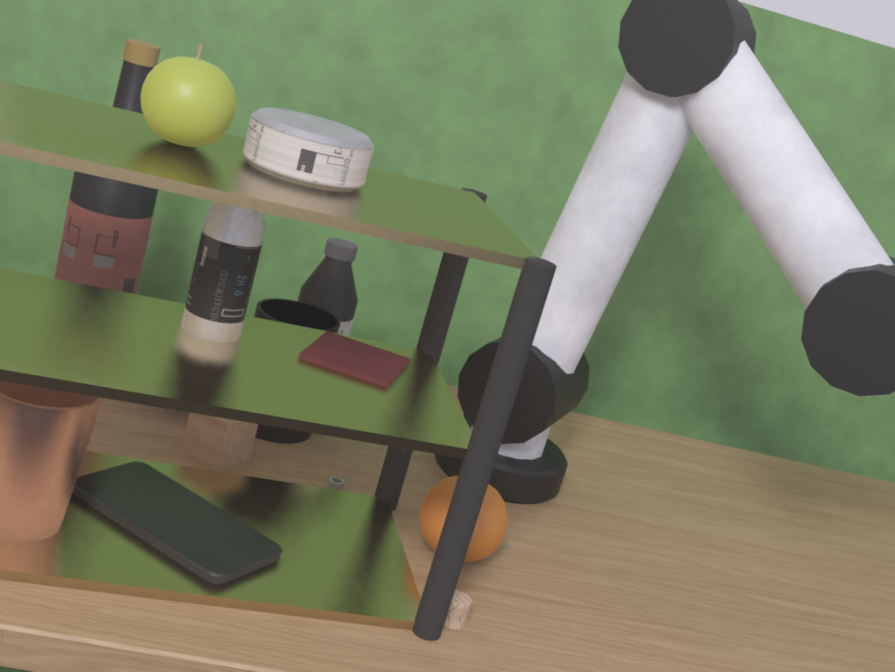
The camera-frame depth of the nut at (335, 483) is 101 cm.
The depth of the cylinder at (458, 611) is 85 cm.
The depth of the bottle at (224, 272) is 84 cm.
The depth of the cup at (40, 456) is 77 cm.
